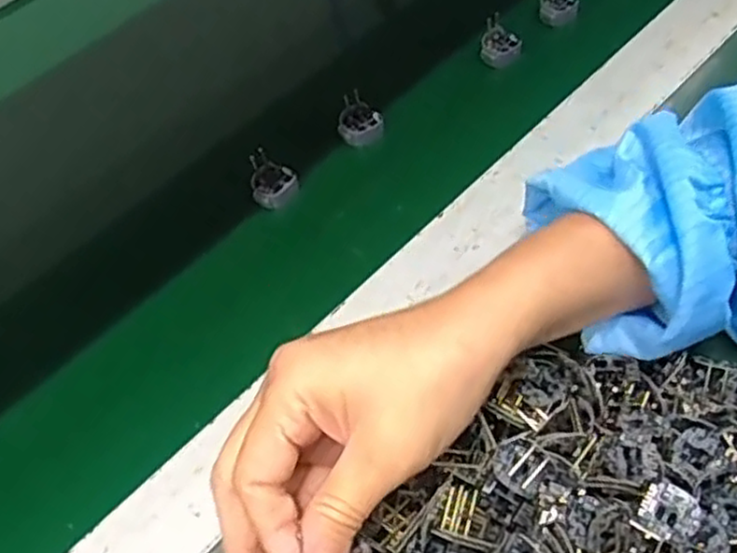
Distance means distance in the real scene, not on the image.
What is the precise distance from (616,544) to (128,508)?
230mm

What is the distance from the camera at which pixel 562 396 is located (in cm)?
34.8

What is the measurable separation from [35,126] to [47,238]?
0.447 feet

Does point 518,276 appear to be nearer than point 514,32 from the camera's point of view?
Yes

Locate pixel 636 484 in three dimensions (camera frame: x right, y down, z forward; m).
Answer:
(0.120, 0.093, 0.326)

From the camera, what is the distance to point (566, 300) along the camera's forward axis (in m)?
0.297

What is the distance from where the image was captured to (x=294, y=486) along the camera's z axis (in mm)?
308

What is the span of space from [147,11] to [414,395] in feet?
2.308

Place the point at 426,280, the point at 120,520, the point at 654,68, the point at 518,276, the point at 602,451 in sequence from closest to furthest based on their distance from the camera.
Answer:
the point at 518,276 → the point at 602,451 → the point at 120,520 → the point at 426,280 → the point at 654,68

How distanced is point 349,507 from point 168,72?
0.722 metres

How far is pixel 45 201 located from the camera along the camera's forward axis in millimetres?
909

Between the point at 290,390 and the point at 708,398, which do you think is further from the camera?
the point at 708,398

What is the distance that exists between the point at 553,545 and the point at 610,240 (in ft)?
0.440

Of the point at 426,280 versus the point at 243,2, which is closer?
the point at 426,280

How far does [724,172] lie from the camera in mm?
328

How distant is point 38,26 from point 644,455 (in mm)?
762

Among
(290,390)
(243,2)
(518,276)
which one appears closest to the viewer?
(290,390)

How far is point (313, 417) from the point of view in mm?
271

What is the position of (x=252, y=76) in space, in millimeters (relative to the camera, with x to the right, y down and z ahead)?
(-141, -248, 924)

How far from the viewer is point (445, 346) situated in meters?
0.272

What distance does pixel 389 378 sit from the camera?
267 mm

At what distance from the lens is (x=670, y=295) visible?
1.020 ft

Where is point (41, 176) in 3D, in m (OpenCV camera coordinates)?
(-0.380, -0.118, 0.897)
